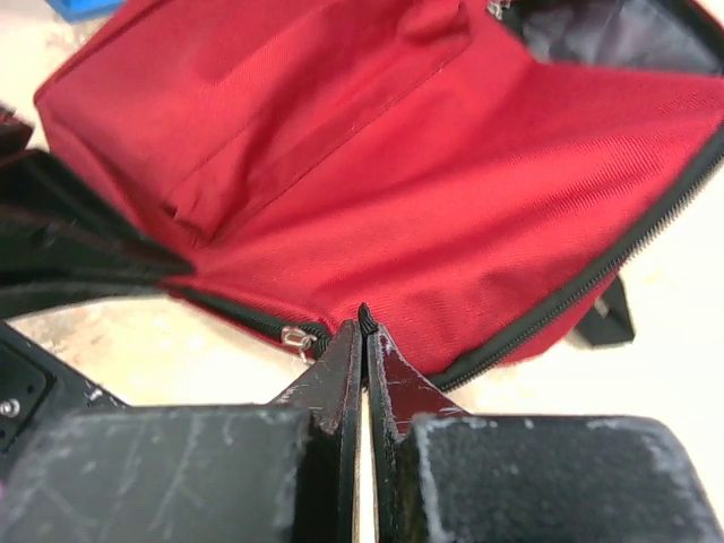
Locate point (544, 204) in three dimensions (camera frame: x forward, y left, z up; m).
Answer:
(0.199, -0.078, 0.033)

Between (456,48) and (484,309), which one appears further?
(456,48)

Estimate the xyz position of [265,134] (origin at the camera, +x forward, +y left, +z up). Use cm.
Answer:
(24.2, 5.8, 7.9)

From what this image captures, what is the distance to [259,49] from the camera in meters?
0.237

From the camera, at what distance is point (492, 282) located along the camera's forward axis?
0.197 metres

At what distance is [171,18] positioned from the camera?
25.5 centimetres

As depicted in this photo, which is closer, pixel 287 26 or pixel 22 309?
pixel 22 309

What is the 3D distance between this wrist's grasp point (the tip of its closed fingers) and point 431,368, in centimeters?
6.8

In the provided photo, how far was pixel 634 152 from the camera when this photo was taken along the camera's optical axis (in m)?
0.191

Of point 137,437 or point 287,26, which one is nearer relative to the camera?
point 137,437

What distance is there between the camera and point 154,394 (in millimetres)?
359

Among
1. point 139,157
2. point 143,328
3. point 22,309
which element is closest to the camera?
point 22,309

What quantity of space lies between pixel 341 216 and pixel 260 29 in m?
0.117

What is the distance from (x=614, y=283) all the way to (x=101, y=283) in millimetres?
316

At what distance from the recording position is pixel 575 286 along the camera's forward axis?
0.194m

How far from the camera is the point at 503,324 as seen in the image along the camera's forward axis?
205 mm

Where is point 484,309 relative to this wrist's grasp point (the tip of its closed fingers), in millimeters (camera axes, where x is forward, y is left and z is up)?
(51, -53, 4)

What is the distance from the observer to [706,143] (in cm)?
18.7

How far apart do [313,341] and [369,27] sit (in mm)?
203

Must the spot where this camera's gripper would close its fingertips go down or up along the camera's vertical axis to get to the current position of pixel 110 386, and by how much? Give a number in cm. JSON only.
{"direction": "down", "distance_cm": 7.1}

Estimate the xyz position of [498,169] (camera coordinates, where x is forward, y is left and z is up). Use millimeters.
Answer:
(210, -60, 52)

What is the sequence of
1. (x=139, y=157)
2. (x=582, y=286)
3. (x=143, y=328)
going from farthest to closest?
(x=143, y=328), (x=139, y=157), (x=582, y=286)

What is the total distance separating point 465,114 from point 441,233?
10.0 cm

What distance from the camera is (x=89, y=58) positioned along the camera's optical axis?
0.256m

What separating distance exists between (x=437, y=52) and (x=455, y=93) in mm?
33

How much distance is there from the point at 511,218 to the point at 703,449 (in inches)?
9.25

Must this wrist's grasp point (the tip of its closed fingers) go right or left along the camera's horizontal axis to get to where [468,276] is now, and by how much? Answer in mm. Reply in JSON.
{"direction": "right", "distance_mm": 44}
